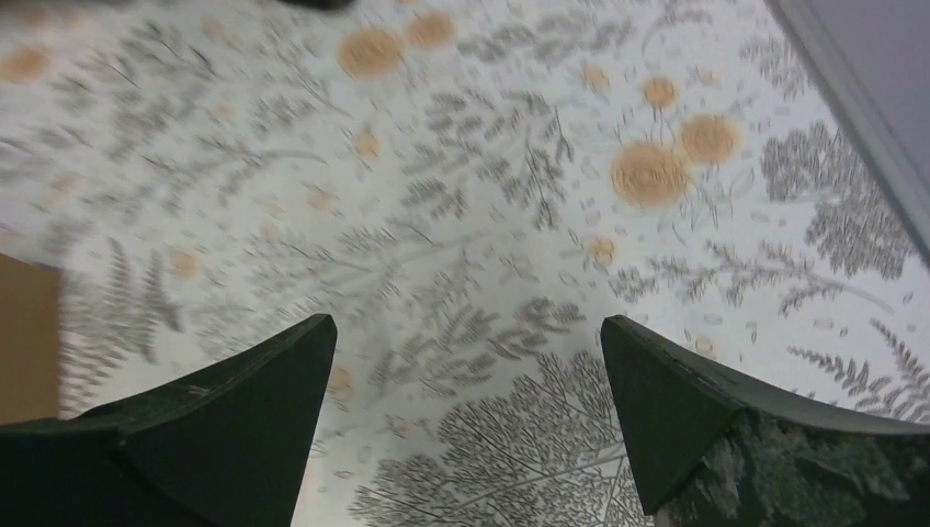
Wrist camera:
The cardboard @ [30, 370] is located 213 mm from the end effector's fingertips.
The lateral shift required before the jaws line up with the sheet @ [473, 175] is 3 mm to the right.
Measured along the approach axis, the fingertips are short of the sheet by 124 mm.
